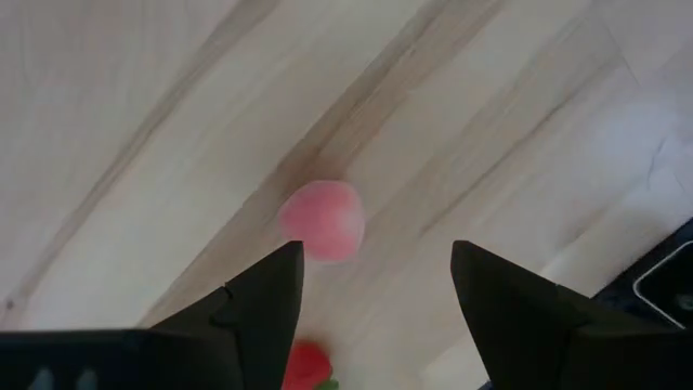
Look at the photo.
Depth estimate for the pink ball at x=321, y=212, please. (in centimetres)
13.8 centimetres

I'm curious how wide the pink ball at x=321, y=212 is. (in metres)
0.035 metres

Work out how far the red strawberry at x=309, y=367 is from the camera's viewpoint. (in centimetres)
17.5 centimetres

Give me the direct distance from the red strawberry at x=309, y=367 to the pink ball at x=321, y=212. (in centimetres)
8.8 centimetres

